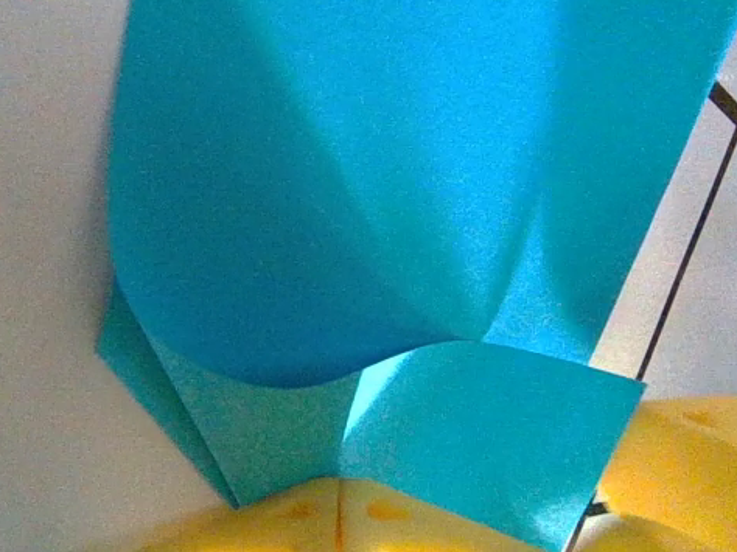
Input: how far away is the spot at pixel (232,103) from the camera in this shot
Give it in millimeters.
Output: 63 millimeters
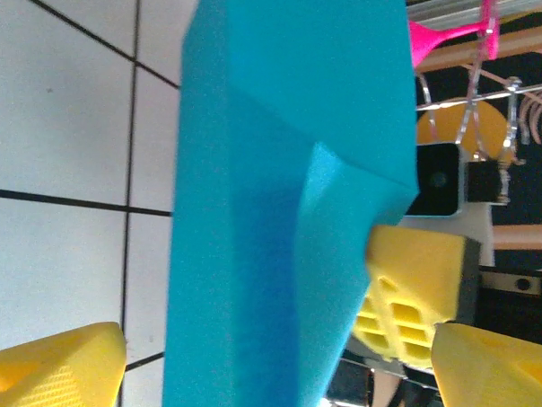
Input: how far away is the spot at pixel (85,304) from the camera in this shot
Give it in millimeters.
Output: 197 millimeters
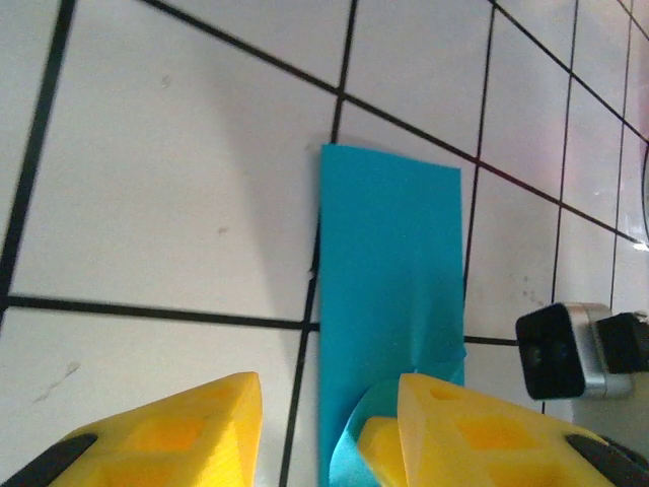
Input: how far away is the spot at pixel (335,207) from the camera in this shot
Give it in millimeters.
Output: 170 millimeters
